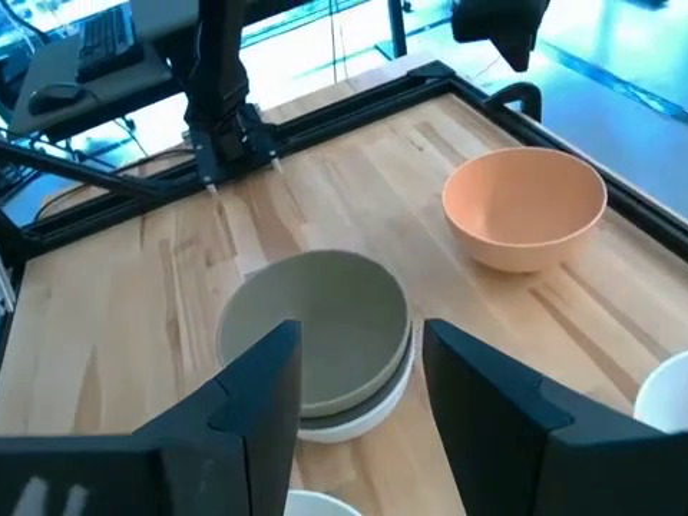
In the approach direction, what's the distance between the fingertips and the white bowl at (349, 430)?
0.174 m.

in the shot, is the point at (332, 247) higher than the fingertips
Yes.

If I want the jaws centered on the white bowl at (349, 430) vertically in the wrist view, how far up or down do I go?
Down 0.178 m.

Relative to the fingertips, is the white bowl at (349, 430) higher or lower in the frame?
Lower.

